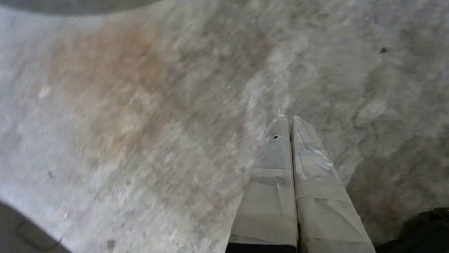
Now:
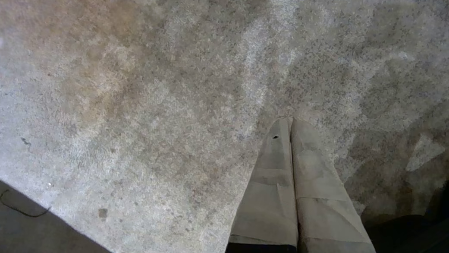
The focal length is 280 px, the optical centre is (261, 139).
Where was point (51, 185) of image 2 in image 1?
[66, 216]
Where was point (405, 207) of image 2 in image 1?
[393, 234]
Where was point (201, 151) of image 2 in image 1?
[207, 183]
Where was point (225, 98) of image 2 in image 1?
[230, 136]
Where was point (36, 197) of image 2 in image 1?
[50, 229]
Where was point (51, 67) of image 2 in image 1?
[85, 111]
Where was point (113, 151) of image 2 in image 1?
[128, 183]
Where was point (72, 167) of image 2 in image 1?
[89, 199]
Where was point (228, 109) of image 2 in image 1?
[233, 145]
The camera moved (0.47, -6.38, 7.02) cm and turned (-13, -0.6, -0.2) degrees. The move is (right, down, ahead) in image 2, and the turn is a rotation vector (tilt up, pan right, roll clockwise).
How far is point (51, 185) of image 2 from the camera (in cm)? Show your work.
In image 1: (66, 216)
Lens distortion: small
Without the rotation = (66, 216) rotated by (13, 0.6, 0.2) degrees = (77, 150)
Shift in y = 150 - 185 = -35 px
Pixels from centre = 150 - 139 = 11 px
Depth = (focal length · move down - pixels from centre · move ahead) / shift = (280 · (-6.38) - 11 · 7.02) / (-35) = (-1786.4 - 77.22) / (-35) = -1863.62 / (-35) = 53.2 cm
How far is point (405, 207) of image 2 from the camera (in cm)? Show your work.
In image 1: (393, 234)
Lens distortion: small
Without the rotation = (393, 234) rotated by (13, 0.6, 0.2) degrees = (390, 168)
Shift in y = 168 - 207 = -39 px
Pixels from centre = 168 - 139 = 29 px
Depth = (focal length · move down - pixels from centre · move ahead) / shift = (280 · (-6.38) - 29 · 7.02) / (-39) = (-1786.4 - 203.58) / (-39) = -1989.98 / (-39) = 51.0 cm
